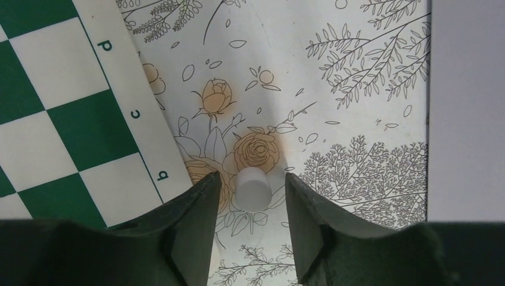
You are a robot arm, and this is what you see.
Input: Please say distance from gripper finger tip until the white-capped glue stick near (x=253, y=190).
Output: Around 12 mm, I'd say.
